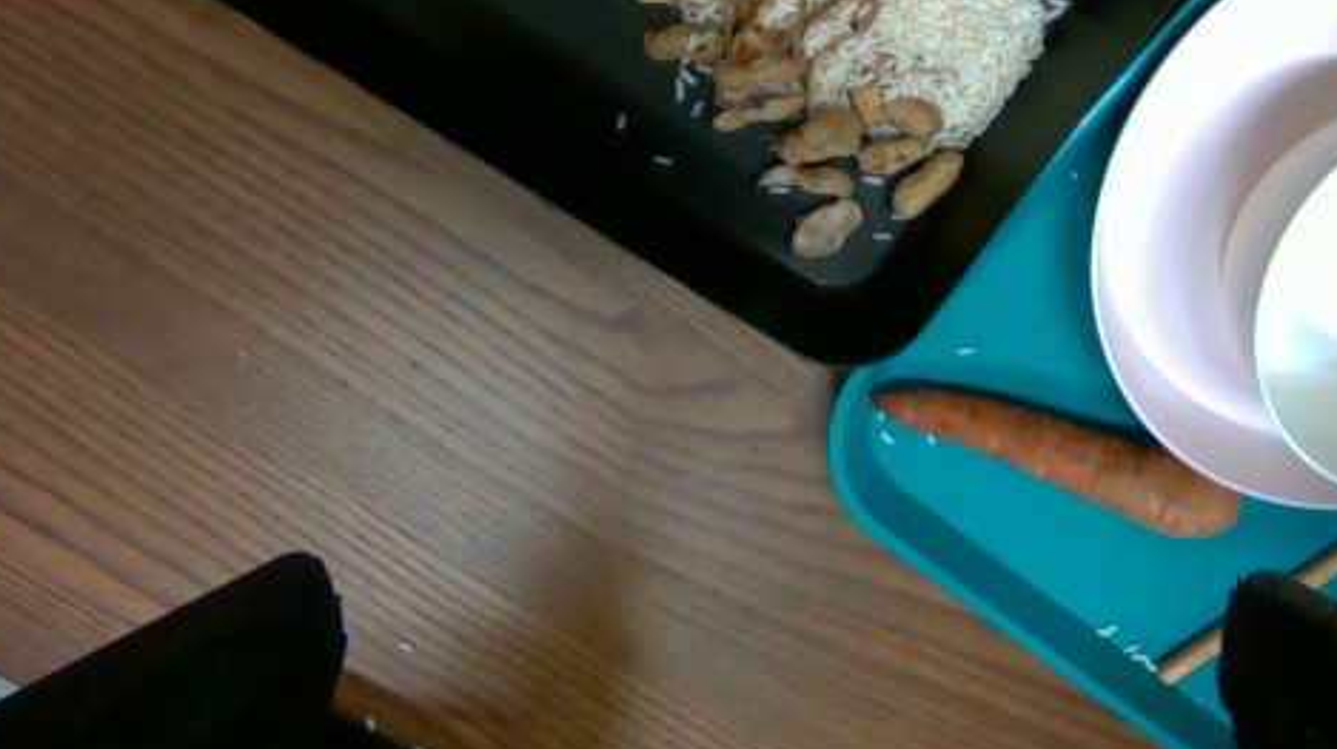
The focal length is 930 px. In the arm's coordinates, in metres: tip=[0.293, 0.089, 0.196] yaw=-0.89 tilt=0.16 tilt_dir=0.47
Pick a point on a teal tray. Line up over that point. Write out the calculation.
Teal tray: pixel (1101, 590)
Going straight down, the gripper lands at: (762, 195)
Gap right in the image ≈ 0.123 m
Gap up in the image ≈ -0.148 m
Image right, in the arm's axes = (cos(yaw), sin(yaw)) = (cos(-0.89), sin(-0.89)) = (0.629, -0.777)
Image up, in the arm's axes = (-sin(yaw), cos(yaw)) = (0.777, 0.629)
Move = gap right × image right + gap up × image up = 0.123 × (0.629, -0.777) + (-0.148) × (0.777, 0.629) = (-0.038, -0.189) m
Target = tip + move = (0.293, 0.089) + (-0.038, -0.189) = (0.255, -0.100) m
Distance to move = √((-0.038)² + (-0.189)²) = 0.193 m
Already lined up (within 0.02 m)? 0.193 ≥ 0.02, so no
